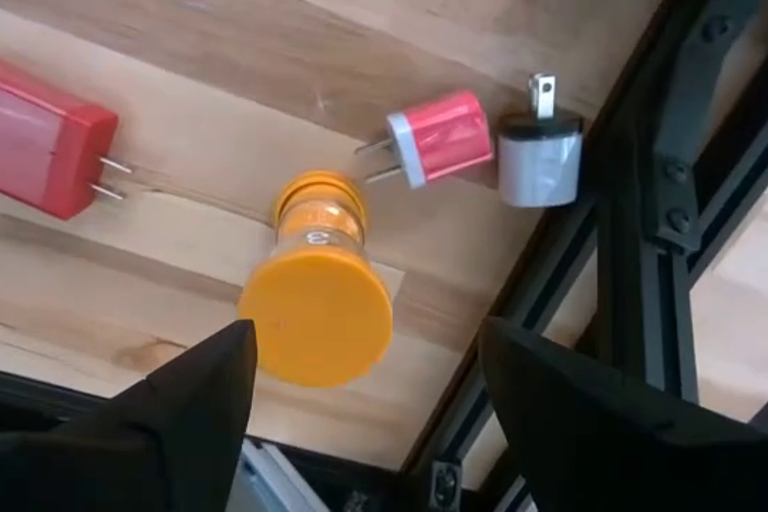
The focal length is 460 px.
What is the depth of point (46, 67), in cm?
19.0
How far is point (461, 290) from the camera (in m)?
0.237
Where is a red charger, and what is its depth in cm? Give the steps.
Location: (19, 135)
Edge pixels: (3, 192), (49, 85)
Size in the image = sqrt((49 - 3)^2 + (192 - 85)^2) = 116 px
True size: about 4.6 cm
Distance from the camera = focal length * true size / size in the image = 460 * 4.6 / 116 = 18.2 cm
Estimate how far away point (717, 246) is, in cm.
20.4
